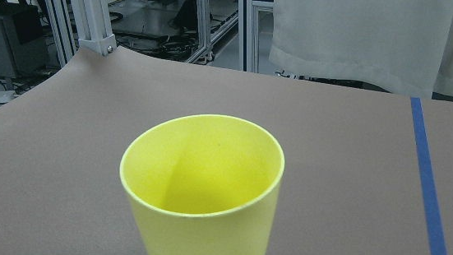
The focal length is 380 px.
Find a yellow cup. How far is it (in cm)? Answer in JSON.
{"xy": [201, 176], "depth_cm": 23.1}
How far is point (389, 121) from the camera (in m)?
0.385
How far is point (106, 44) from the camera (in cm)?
48.6
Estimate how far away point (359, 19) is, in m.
0.975
